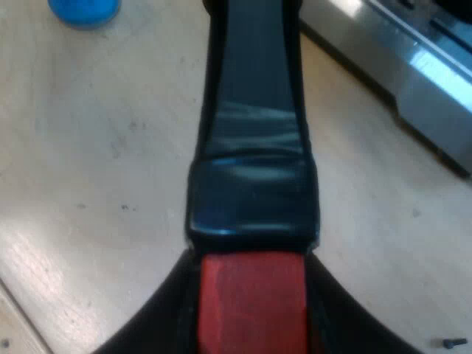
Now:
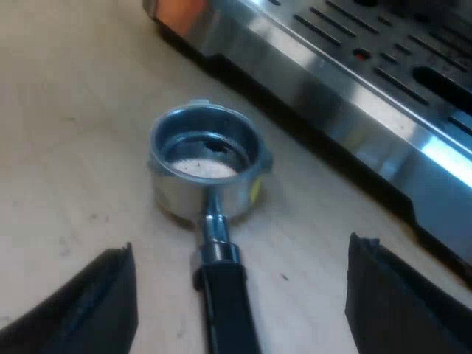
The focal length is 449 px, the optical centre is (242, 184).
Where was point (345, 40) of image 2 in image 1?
out of view
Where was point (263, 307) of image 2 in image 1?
hidden
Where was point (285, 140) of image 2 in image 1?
hidden
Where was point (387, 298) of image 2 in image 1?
on the gripper
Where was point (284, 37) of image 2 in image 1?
out of view
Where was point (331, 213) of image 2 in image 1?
[330, 109]
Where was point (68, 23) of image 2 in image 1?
out of view
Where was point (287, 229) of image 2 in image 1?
hidden
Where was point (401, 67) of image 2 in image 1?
out of view
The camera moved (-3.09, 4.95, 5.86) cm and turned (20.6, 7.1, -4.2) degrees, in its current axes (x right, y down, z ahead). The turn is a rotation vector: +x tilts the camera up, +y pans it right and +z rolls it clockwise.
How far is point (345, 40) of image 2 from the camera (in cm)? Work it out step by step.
Same point in image 1: out of view, so can't triangulate
Depth by eye ≈ 27.7 cm
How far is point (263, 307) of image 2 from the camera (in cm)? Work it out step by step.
Same point in image 1: hidden, so can't triangulate
Depth by eye ≈ 22.3 cm
